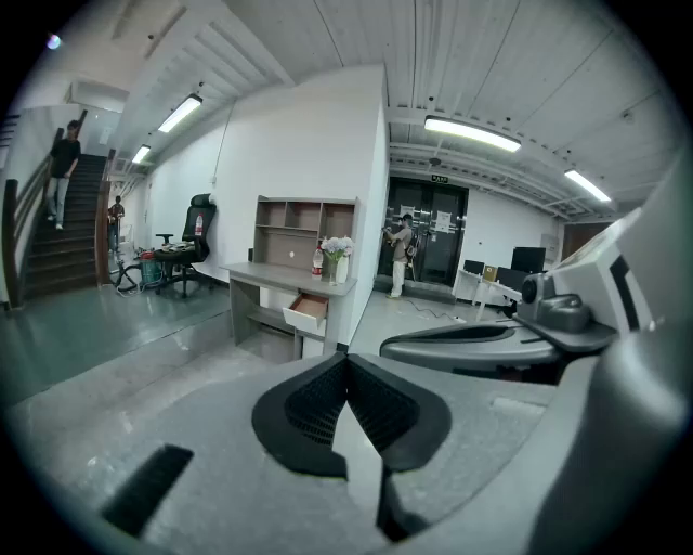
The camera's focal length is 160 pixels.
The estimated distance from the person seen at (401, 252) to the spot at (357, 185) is 2.2 meters.
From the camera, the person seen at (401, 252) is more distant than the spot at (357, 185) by 2.0 meters.
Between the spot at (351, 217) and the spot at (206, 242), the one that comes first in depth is the spot at (351, 217).
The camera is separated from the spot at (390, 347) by 0.1 meters.
